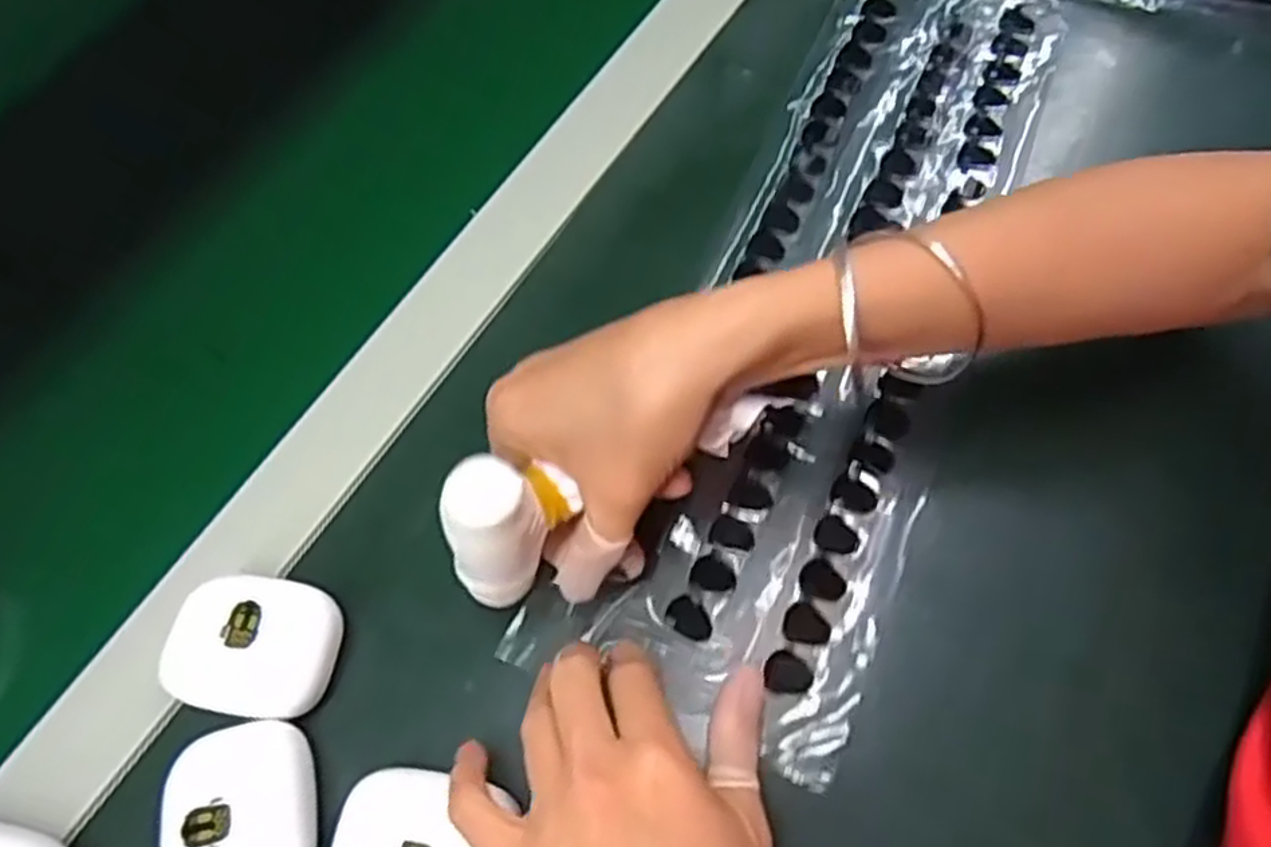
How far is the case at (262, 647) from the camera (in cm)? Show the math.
Edge pixels: (162, 648), (340, 647)
Physical span ≈ 6.5 cm
Span in the image = √((340 − 162)² + (648 − 647)²) = 178 px
Focal length ≈ 900 px
Distance from the camera = focal length × physical span ÷ span in the image = 900 × 6.5 ÷ 178 = 32.9 cm
